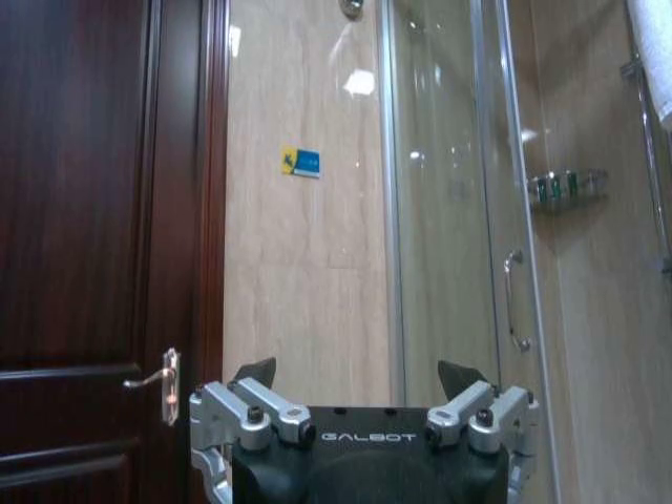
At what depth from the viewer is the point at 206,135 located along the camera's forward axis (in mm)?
922

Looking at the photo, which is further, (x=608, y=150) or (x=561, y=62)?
(x=561, y=62)

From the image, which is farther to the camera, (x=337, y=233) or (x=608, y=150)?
(x=608, y=150)

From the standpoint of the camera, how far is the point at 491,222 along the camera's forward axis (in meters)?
0.762

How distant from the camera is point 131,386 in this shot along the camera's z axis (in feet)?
2.796

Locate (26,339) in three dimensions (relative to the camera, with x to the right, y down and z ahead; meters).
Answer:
(-0.732, 0.153, 0.789)

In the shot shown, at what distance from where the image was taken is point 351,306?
3.351 ft

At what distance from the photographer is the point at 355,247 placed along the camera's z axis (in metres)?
1.053

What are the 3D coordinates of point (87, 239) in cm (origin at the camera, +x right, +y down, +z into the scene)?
(-64.3, -2.4, 86.1)

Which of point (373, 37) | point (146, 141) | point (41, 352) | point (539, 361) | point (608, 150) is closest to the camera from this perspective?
point (539, 361)

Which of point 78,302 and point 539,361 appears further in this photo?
point 78,302

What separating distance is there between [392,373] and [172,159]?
0.789m

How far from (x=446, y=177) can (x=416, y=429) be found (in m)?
0.866

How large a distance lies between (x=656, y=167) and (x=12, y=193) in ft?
6.142

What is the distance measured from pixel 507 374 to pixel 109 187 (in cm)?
102.5

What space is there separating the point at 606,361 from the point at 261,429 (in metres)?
1.521

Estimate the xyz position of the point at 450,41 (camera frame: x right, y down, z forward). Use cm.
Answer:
(30.8, -44.3, 95.3)

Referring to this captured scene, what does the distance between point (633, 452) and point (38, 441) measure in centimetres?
173.7

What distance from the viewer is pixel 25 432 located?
764mm

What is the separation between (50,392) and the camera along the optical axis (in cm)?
79.2

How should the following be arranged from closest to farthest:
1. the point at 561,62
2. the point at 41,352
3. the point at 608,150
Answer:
1. the point at 41,352
2. the point at 608,150
3. the point at 561,62

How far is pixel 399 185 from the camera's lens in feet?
3.642

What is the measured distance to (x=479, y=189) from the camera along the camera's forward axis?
802 mm
